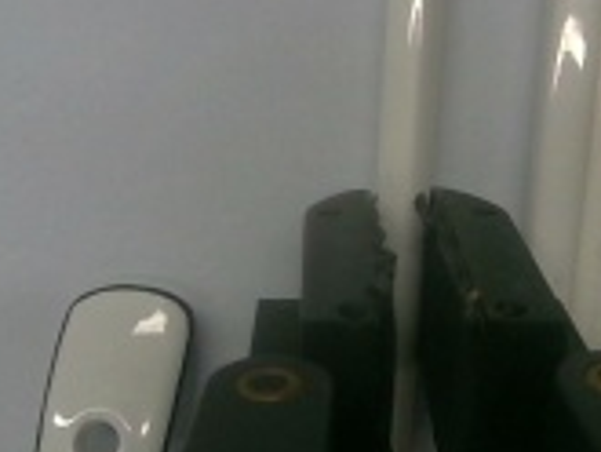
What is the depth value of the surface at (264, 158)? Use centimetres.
About 11.4 centimetres

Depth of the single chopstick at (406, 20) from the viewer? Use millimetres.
About 112 millimetres

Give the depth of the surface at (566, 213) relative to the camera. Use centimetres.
About 10.7 centimetres

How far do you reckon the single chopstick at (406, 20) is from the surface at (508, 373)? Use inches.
About 2.3 inches

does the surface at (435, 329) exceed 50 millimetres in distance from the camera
Yes

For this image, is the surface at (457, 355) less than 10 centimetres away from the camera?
Yes

